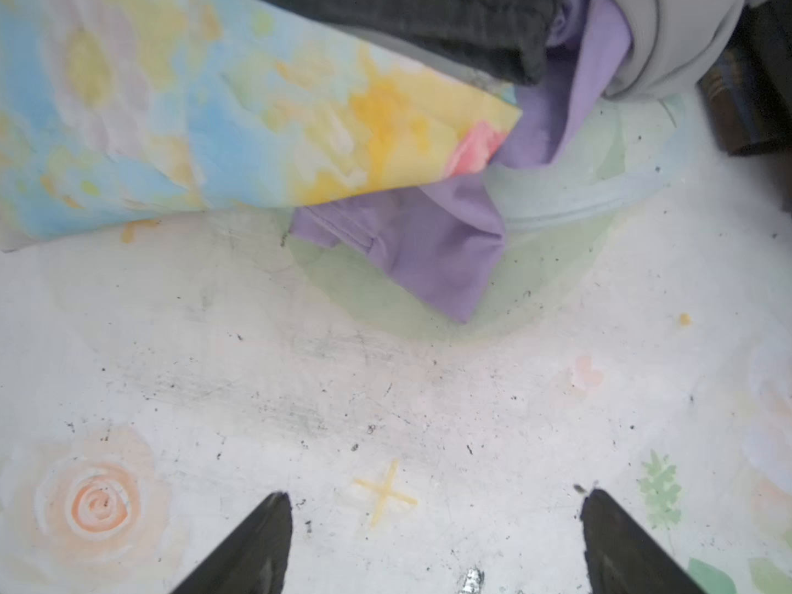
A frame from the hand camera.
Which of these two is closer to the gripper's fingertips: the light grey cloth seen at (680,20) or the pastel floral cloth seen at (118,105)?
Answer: the pastel floral cloth
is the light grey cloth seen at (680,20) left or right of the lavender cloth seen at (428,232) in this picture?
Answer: right
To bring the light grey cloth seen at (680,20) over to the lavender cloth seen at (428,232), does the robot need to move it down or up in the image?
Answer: down
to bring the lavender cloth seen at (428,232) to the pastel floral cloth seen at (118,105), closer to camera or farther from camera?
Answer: closer
